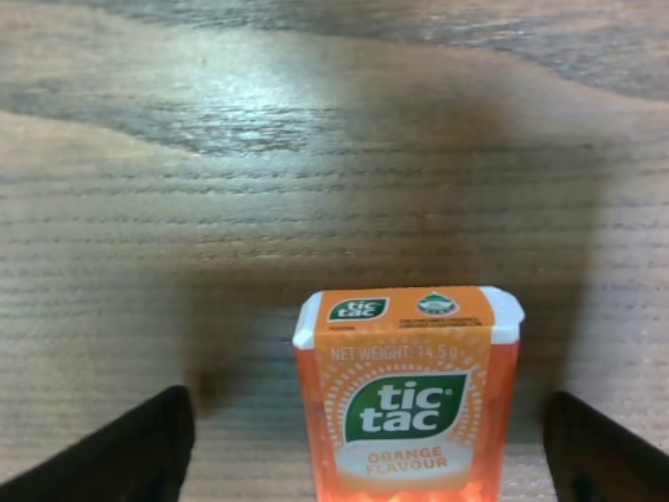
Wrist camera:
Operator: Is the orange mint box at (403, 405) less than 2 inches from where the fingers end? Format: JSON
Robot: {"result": true}
